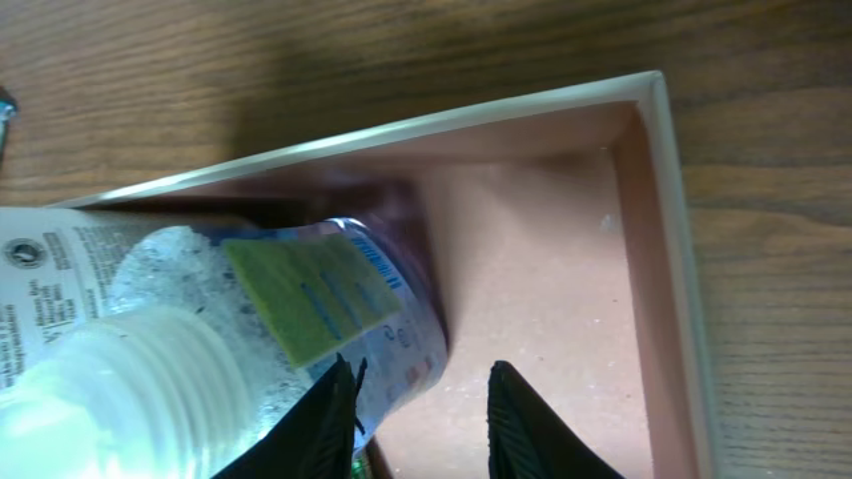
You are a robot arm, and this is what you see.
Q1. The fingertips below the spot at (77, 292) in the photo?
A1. yes

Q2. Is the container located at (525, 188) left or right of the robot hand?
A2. right

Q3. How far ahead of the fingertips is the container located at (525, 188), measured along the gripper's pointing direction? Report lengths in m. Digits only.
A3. 0.089

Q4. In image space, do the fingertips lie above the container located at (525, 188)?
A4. no

